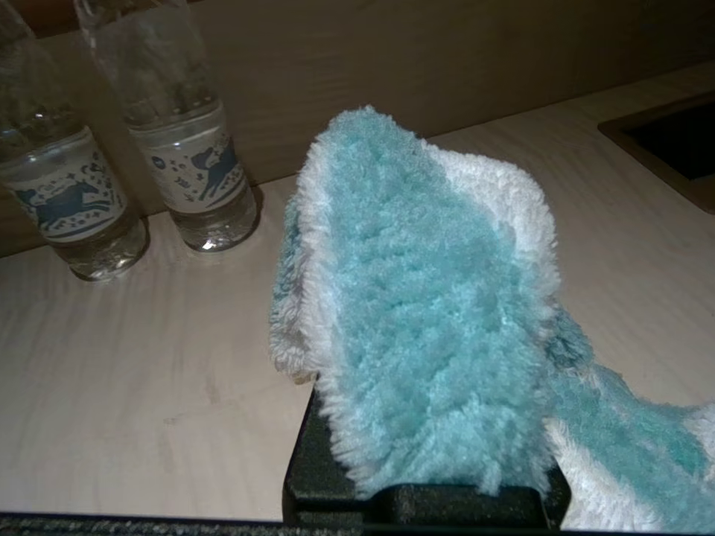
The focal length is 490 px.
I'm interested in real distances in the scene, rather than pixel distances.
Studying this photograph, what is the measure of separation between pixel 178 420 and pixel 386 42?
12.00 inches

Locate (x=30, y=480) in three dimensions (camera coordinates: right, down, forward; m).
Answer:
(-0.182, 0.118, 0.263)

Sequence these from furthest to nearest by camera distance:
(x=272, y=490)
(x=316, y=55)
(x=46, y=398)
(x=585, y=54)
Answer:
(x=585, y=54)
(x=316, y=55)
(x=46, y=398)
(x=272, y=490)

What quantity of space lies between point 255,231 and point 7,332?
19.1 centimetres

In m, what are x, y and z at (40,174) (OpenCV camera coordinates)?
(-0.197, -0.058, 0.298)

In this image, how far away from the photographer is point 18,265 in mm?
387

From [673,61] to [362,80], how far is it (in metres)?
0.314

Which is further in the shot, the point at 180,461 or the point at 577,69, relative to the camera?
the point at 577,69

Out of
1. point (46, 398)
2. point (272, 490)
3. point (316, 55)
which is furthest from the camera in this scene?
point (316, 55)

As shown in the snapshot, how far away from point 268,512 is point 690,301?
27.8cm

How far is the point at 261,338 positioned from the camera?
314 millimetres

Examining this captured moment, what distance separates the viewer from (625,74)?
1.507 ft

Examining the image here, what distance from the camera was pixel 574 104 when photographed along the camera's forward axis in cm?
45.5

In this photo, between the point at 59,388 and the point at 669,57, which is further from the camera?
the point at 669,57

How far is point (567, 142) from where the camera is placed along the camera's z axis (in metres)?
0.418

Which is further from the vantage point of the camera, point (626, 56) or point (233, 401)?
point (626, 56)

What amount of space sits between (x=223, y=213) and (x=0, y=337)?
0.589 ft

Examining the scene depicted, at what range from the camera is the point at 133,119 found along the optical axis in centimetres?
29.6

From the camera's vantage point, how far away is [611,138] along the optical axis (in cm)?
41.1

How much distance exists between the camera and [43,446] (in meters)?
0.277

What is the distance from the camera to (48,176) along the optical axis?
0.987 feet

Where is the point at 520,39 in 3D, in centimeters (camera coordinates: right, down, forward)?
(13.6, -19.0, 40.3)

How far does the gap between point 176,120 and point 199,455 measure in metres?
0.198
